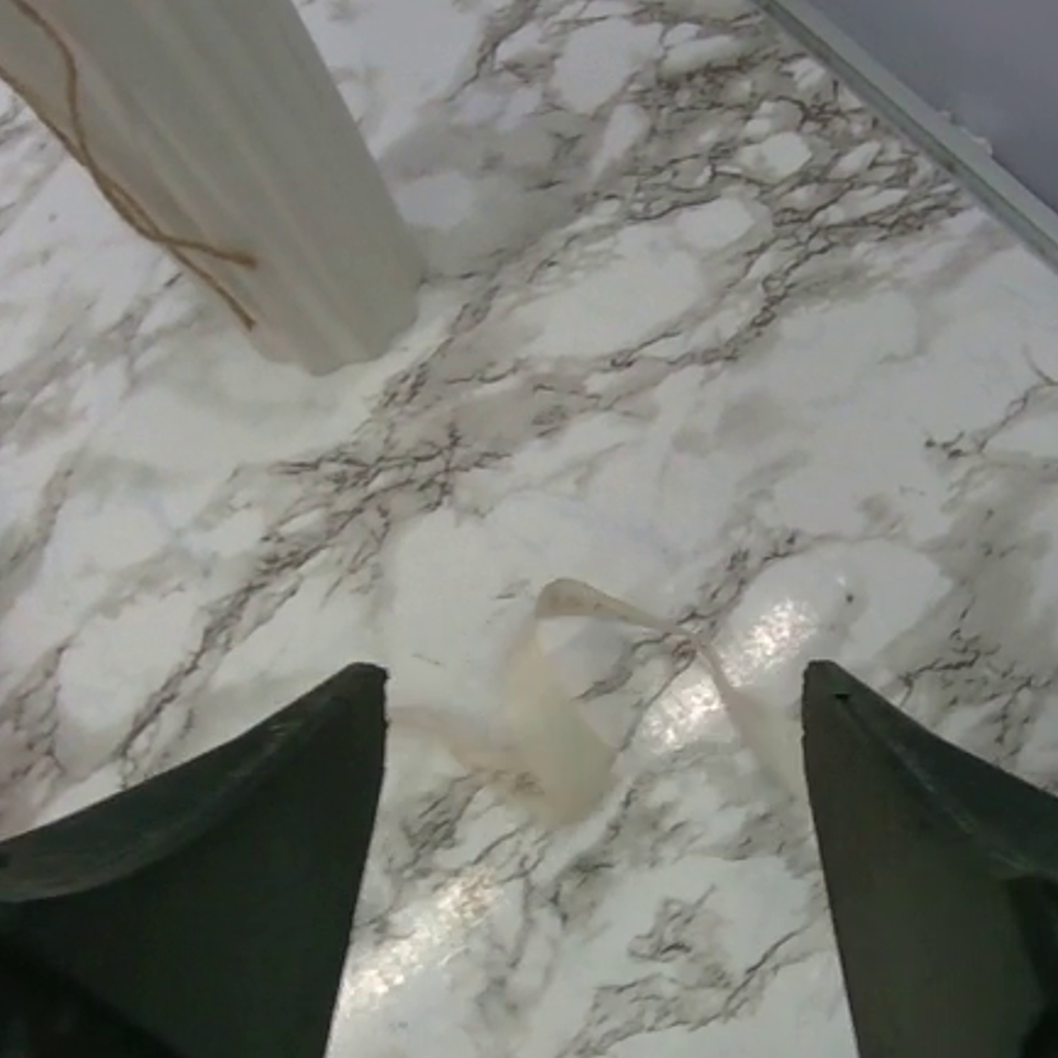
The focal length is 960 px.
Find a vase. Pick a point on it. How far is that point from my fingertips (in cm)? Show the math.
Where the fingertips would meet: at (590, 689), depth ≈ 14.9 cm
Vase: at (186, 86), depth ≈ 25.6 cm
Ahead = object depth - fingertip depth = 25.6 - 14.9 = 10.7 cm
Right of the fingertips ≈ -11.3 cm
Down from the fingertips ≈ -14.8 cm
Total distance = sqrt(ahead^2 + right^2 + down^2) = sqrt(10.7^2 + (-11.3)^2 + (-14.8)^2) = 21.5 cm
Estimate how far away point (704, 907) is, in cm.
32.9
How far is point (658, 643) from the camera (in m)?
0.356
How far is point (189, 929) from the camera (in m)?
0.083
